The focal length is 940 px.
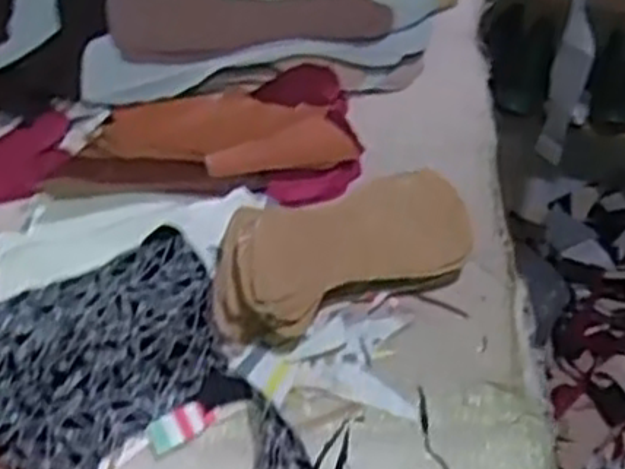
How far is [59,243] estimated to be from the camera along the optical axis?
27.86 inches

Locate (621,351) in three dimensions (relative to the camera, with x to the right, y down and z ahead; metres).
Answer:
(0.475, 0.179, 1.439)

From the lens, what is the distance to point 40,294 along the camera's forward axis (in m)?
0.655

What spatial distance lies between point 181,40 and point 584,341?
0.888m

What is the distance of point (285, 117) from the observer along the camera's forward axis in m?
0.766

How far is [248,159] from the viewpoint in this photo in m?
0.743

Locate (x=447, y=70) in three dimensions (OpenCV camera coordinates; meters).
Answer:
(0.122, -0.148, 0.833)

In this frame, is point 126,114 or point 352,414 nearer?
point 352,414

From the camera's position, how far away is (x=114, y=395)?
0.640 metres

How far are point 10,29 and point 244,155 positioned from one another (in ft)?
0.799

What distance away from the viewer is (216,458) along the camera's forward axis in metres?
0.633

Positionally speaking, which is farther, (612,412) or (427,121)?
(612,412)

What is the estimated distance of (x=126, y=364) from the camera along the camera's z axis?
0.639 m

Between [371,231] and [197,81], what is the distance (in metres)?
0.239

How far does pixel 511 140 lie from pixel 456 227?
959mm

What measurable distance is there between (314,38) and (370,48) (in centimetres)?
5.1

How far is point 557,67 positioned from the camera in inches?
48.06

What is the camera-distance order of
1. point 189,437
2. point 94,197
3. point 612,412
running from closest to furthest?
point 189,437
point 94,197
point 612,412

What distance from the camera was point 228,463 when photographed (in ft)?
2.069

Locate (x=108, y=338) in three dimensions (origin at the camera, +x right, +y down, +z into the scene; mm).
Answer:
(-135, 68, 635)

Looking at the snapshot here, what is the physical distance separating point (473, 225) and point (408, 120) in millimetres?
124

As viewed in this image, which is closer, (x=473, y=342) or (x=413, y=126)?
(x=473, y=342)

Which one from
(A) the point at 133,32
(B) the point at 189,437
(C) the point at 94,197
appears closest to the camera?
(B) the point at 189,437
